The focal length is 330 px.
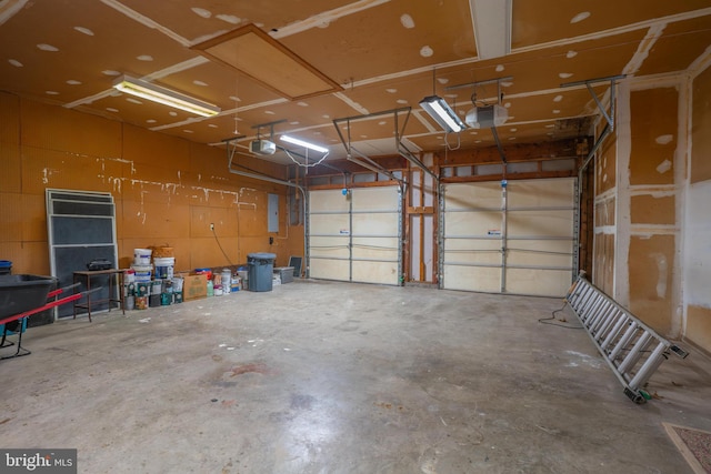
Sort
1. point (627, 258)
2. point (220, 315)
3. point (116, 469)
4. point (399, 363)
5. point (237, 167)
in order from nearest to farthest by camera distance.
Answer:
point (116, 469) < point (399, 363) < point (627, 258) < point (220, 315) < point (237, 167)

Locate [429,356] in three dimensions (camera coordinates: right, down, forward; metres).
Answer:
(0.82, 1.33, 3.65)

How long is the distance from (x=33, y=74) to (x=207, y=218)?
379cm

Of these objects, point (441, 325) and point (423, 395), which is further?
point (441, 325)

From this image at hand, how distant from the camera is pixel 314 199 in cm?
955

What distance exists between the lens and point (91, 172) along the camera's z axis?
549 centimetres

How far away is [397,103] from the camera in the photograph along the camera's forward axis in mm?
4926

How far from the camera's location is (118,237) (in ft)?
19.2

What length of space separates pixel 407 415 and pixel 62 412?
8.51 ft

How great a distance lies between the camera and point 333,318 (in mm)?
5270

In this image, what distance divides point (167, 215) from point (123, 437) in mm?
5284

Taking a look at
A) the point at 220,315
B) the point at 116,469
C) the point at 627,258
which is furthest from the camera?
the point at 220,315

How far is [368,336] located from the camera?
433 centimetres

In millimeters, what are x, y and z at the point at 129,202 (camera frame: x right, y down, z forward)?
(-4126, -629, 6008)

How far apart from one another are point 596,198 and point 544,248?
1.45 meters

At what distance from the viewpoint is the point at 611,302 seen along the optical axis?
4.00m

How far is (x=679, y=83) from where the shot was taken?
401 centimetres

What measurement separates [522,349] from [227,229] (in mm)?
6636

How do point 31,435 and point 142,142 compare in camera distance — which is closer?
point 31,435

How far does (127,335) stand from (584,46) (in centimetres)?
625

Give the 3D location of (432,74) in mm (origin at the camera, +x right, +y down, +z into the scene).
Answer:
(926, -1945, 3947)

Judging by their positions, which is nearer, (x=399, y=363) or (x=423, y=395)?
(x=423, y=395)

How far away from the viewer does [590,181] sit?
6719mm
